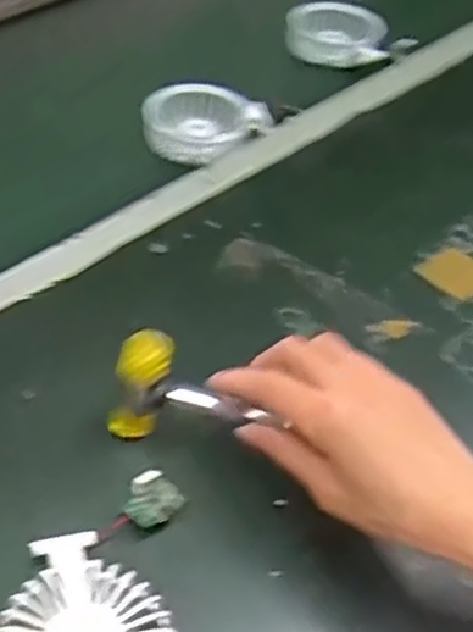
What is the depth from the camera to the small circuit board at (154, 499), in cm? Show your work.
Opposite edges: (130, 520), (170, 480)
Physical span parallel to the image plane ~ 3.1 cm
Span in the image = sqrt((170 - 130)**2 + (520 - 480)**2) = 57 px
Focal length ~ 780 px
Distance = focal length * physical span / span in the image = 780 * 3.1 / 57 = 42.4 cm
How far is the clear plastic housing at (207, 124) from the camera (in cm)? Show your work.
Opposite edges: (141, 124), (273, 124)
Physical span parallel to the image plane ~ 11.9 cm
Span in the image = 273 - 141 = 132 px
Distance = focal length * physical span / span in the image = 780 * 11.9 / 132 = 70.3 cm
